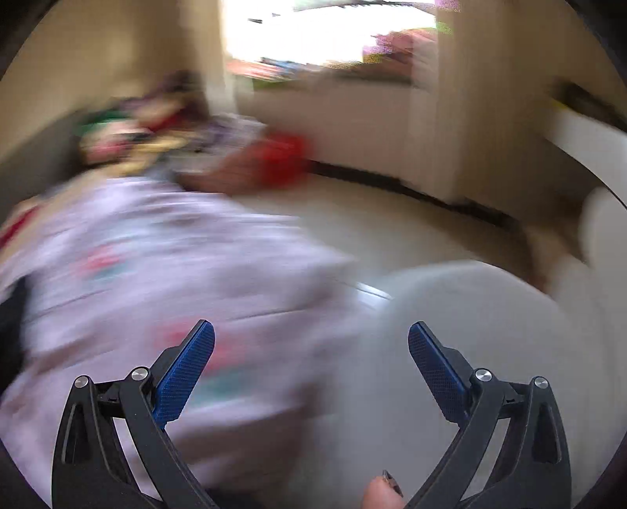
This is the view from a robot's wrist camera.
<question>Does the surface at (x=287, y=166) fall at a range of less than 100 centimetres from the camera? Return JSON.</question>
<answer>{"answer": false}</answer>
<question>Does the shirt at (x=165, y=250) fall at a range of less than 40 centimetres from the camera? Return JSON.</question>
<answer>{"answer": true}</answer>
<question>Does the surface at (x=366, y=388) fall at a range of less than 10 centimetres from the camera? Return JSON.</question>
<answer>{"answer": false}</answer>
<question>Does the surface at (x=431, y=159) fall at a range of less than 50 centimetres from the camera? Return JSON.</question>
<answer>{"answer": false}</answer>
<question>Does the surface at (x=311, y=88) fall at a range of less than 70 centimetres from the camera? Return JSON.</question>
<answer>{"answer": false}</answer>
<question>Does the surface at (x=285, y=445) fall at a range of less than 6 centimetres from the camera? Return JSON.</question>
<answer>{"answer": false}</answer>
